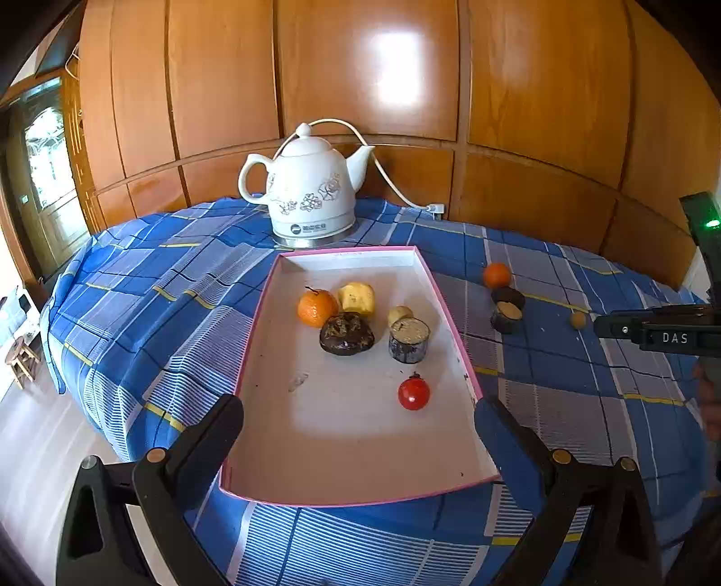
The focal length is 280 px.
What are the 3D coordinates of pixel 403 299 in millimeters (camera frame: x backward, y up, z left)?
(-322, 18, -53)

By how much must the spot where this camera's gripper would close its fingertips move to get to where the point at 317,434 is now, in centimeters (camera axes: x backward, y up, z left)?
(-7.0, -5.9, 3.2)

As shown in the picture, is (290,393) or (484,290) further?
(484,290)

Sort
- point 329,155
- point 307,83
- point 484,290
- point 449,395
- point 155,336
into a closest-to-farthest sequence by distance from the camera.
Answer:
point 449,395 < point 155,336 < point 484,290 < point 329,155 < point 307,83

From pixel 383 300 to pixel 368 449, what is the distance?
0.581ft

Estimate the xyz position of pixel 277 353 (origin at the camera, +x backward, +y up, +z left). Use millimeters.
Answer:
(-264, -39, 80)

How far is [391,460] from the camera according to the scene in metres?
0.183

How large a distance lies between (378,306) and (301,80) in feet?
1.695

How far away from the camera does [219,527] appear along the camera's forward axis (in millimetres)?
147

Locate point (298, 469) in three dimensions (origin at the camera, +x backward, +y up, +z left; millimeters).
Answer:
(-179, -114, 45)

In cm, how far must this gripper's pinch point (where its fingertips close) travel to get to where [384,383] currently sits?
11.1

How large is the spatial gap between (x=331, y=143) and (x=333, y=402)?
0.528 m

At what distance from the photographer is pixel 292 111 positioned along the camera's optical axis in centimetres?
47.4

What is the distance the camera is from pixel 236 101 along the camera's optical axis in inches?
18.59

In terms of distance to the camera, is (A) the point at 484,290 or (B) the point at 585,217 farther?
(B) the point at 585,217

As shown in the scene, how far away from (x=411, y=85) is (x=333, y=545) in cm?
65.5

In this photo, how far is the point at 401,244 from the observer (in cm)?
42.9

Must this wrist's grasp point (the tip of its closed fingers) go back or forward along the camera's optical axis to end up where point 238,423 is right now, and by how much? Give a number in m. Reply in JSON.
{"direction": "back", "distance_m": 0.036}

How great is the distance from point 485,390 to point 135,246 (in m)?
0.805

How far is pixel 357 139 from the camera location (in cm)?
49.4

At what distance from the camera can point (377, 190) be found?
559mm

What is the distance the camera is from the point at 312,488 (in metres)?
0.168

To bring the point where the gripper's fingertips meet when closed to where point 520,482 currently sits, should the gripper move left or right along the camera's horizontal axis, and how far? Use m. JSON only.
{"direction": "right", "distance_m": 0.050}

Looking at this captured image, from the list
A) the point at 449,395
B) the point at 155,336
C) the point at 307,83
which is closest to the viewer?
the point at 449,395

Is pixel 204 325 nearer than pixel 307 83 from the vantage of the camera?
Yes

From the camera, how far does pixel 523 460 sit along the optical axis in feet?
0.211

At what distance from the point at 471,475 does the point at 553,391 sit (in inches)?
5.25
